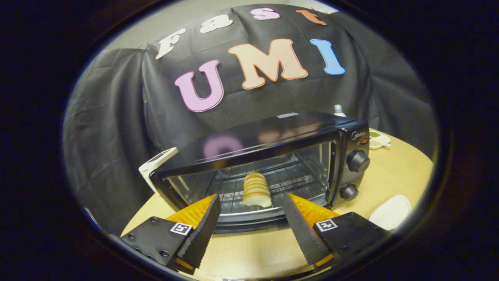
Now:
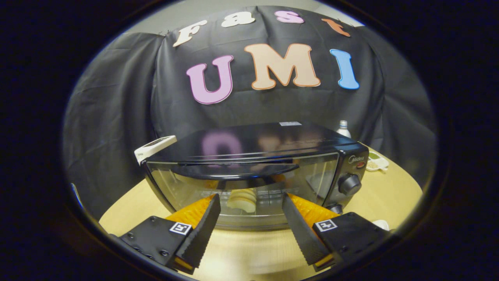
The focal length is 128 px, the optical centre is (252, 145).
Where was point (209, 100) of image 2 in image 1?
[203, 107]
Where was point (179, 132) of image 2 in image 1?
[179, 143]
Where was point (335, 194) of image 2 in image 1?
[347, 173]
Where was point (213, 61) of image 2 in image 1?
[200, 68]
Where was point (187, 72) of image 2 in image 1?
[175, 83]
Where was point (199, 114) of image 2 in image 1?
[195, 123]
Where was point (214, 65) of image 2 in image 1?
[202, 71]
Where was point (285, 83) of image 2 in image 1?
[274, 79]
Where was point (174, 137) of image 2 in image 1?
[175, 149]
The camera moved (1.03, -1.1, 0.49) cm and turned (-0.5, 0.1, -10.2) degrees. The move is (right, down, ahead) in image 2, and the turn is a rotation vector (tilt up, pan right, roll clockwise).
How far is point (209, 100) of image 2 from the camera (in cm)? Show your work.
In image 1: (203, 107)
Lens distortion: too large to triangulate
Depth ≈ 63.7 cm
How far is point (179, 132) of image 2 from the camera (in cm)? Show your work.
In image 1: (179, 143)
Lens distortion: too large to triangulate
Depth ≈ 74.9 cm
